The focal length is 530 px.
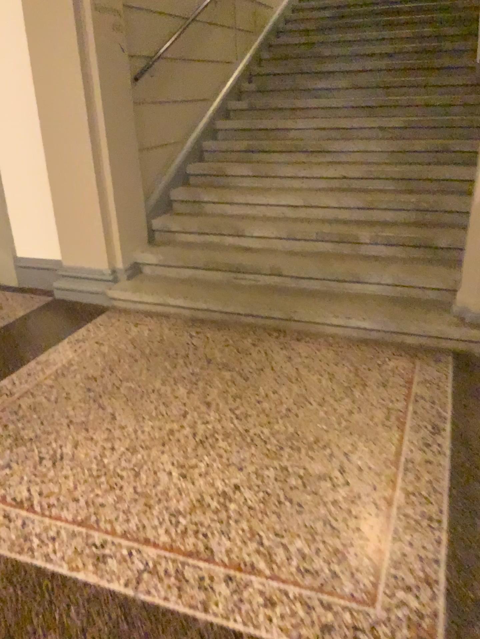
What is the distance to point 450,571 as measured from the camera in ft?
5.26

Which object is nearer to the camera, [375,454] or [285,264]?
[375,454]

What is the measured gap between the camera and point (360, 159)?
415 centimetres

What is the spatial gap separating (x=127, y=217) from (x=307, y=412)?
1999mm

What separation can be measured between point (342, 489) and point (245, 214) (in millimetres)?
2492

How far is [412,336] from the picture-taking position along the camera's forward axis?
9.66ft

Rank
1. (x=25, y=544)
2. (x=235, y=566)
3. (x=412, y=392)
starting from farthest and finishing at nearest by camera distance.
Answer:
(x=412, y=392) > (x=25, y=544) > (x=235, y=566)

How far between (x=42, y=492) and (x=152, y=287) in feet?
5.98

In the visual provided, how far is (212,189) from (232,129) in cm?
90

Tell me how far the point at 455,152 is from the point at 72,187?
2.85m

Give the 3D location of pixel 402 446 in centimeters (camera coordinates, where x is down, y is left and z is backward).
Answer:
(55, -66, -217)

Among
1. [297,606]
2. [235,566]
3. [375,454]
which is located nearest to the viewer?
[297,606]

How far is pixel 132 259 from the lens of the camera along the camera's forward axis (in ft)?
12.4

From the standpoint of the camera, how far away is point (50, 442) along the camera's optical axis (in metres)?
2.29

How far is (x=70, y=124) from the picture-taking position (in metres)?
3.35

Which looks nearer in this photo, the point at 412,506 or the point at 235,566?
the point at 235,566

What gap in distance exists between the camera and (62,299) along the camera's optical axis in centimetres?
382

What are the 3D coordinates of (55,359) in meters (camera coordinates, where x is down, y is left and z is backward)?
(0.26, 1.03, -3.00)

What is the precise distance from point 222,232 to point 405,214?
1.29m

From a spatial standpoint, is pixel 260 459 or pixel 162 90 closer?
pixel 260 459

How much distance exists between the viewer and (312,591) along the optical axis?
156 cm

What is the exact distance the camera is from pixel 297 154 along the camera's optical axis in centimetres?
436

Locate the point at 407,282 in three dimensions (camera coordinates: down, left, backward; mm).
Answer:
(-186, -1027, -3252)
